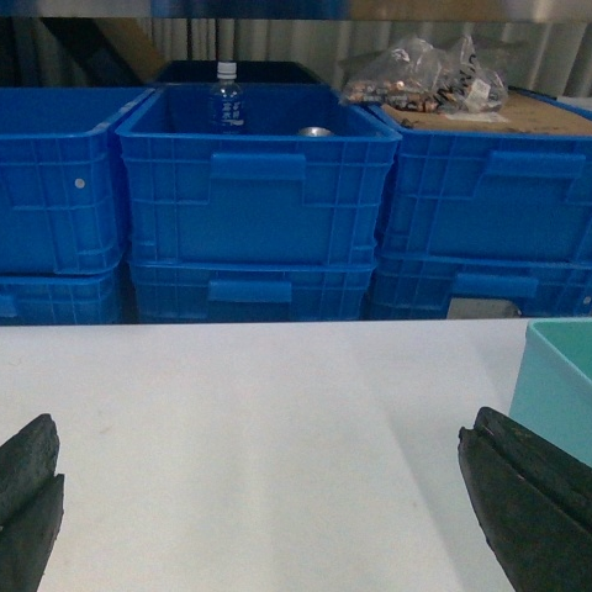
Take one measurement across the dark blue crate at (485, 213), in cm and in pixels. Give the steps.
Real size ≈ 15.7 cm
Edges: (483, 257), (490, 134)
Size in the image = √((490 − 483)² + (257 − 134)²) = 123 px
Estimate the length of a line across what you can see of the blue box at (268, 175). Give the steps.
Real size ≈ 28.9 cm
Edges: (130, 175), (385, 175)
Size in the image = 385 − 130 = 255 px
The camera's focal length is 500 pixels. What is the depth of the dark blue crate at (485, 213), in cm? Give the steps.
Depth = focal length × real size / size in the image = 500 × 15.7 / 123 = 63.8 cm
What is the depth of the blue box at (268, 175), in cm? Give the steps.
Depth = focal length × real size / size in the image = 500 × 28.9 / 255 = 56.7 cm
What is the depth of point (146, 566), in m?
0.333
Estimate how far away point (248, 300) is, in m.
0.626
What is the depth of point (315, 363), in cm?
53.2
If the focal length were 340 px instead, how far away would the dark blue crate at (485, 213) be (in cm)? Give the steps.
Depth = focal length × real size / size in the image = 340 × 15.7 / 123 = 43.4 cm
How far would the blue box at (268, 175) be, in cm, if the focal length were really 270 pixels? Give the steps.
Depth = focal length × real size / size in the image = 270 × 28.9 / 255 = 30.6 cm
